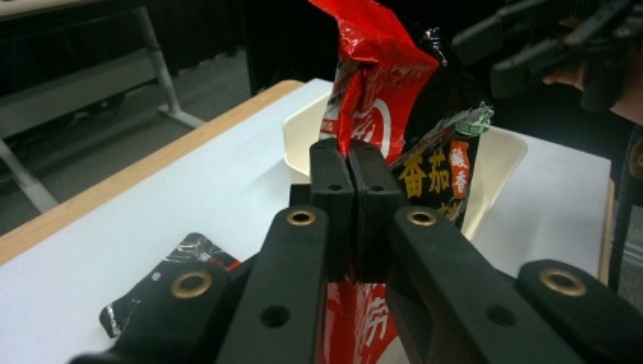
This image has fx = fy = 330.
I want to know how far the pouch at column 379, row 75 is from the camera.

approx. 4.5 in

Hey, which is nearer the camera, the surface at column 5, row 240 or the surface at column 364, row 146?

the surface at column 364, row 146

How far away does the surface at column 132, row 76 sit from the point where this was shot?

approx. 65.5 in

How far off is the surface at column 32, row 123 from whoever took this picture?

approx. 55.6 in

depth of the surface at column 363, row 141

approx. 4.9 in

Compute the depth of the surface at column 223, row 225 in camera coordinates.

approx. 15.0 in

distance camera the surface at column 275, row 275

approx. 2.4 in

